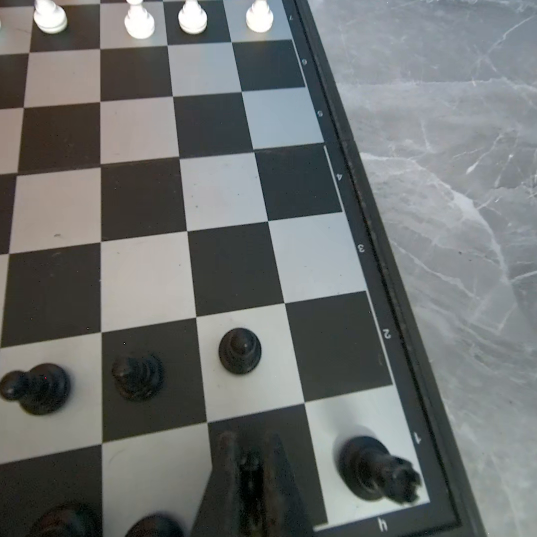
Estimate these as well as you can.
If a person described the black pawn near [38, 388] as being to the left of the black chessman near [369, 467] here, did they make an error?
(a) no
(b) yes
(a)

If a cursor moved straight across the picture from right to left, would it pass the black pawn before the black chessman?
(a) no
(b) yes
(a)

